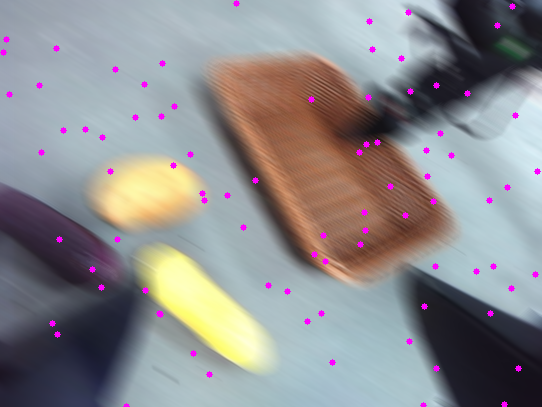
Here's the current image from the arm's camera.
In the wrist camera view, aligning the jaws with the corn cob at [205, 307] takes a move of 6.0 cm to the left and 12.2 cm down.
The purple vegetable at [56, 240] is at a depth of 30.9 cm.
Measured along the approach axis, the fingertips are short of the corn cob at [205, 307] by 15.7 cm.
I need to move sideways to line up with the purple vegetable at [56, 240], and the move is 17.7 cm to the left.
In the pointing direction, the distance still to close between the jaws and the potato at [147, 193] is 21.2 cm.
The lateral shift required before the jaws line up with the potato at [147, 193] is 11.6 cm to the left.
